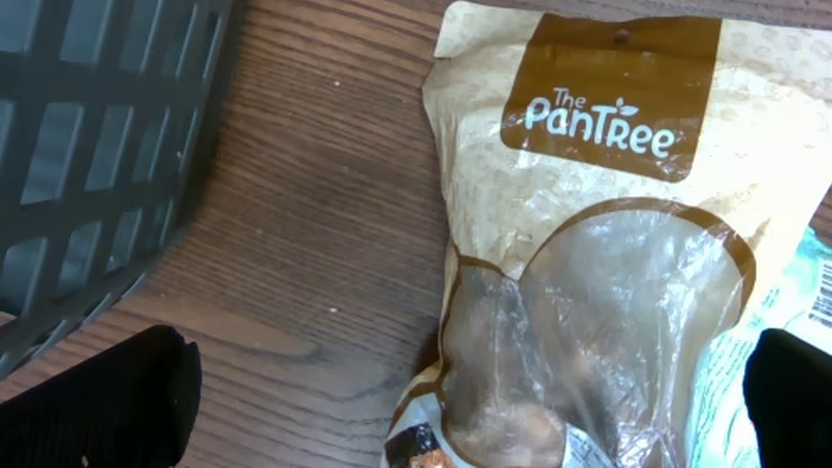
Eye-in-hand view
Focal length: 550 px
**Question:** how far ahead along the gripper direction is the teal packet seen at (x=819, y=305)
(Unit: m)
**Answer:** Estimated 0.099 metres.

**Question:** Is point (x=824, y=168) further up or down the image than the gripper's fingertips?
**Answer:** Point (x=824, y=168) is further up in the image.

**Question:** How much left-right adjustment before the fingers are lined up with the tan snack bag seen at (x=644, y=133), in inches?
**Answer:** It comes to 2.7 inches right.

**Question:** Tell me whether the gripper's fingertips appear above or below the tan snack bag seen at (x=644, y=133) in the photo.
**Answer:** In the photo, the gripper's fingertips are below the tan snack bag seen at (x=644, y=133).

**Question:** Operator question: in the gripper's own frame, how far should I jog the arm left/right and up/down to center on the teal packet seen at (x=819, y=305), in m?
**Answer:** Go 0.146 metres right and 0.072 metres down.

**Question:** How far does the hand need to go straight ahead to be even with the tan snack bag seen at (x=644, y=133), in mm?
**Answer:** About 110 millimetres, forward only.

